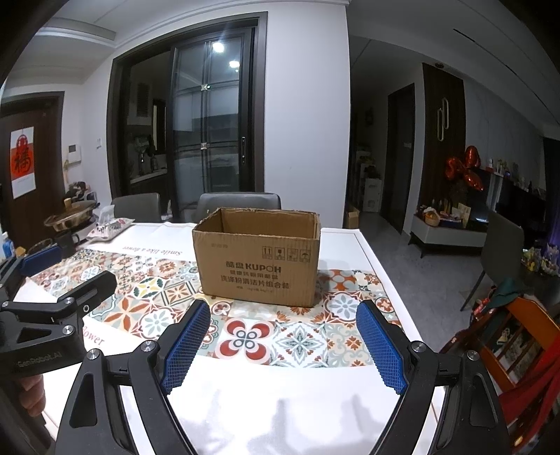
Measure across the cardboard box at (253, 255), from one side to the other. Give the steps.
True span ≈ 20.3 cm
Edge pixels: (251, 301), (257, 209)
Span in the image = √((257 − 251)² + (301 − 209)²) = 92 px
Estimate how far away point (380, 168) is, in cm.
332.2
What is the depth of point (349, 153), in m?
1.373
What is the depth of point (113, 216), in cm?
75.9
